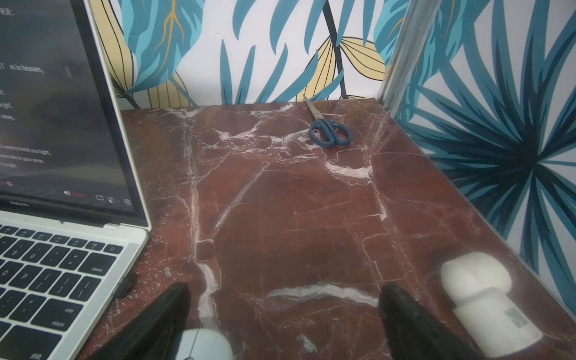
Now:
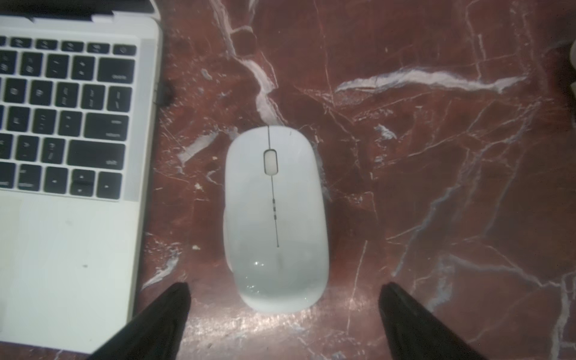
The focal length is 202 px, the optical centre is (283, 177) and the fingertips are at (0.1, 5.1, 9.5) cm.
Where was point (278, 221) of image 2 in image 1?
out of view
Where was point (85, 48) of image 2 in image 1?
[85, 245]
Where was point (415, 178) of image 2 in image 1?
out of view
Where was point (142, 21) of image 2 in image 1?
[137, 231]
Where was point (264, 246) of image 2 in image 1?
out of view
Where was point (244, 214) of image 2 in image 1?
out of view
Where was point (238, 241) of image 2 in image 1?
out of view
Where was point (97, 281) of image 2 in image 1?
out of view
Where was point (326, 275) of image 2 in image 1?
out of view
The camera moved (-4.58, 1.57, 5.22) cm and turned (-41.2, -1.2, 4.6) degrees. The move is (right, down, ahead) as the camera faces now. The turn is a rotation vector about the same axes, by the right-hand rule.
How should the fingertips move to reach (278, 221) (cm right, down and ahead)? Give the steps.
Match in image 1: out of view, so can't triangulate
Depth ≈ 12.1 cm
Right of the camera ≈ -0.3 cm
Down from the camera ≈ 2.4 cm
Offset = (right, down, depth) - fingertips = (-0.3, 2.4, 12.1) - (0.1, 5.1, 9.5) = (-0.4, -2.7, 2.6) cm
If I closed now, would that point be between the fingertips? no
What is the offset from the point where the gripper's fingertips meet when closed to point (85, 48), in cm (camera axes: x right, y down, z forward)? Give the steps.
Match in image 1: (85, 245)
Lens distortion: small, but non-square pixels can throw off triangulation
Depth ≈ 14.2 cm
Right of the camera ≈ -14.0 cm
Down from the camera ≈ -8.5 cm
Offset = (right, down, depth) - fingertips = (-14.0, -8.5, 14.2) - (0.1, 5.1, 9.5) = (-14.1, -13.6, 4.7) cm
If I closed now, would that point be between the fingertips? no
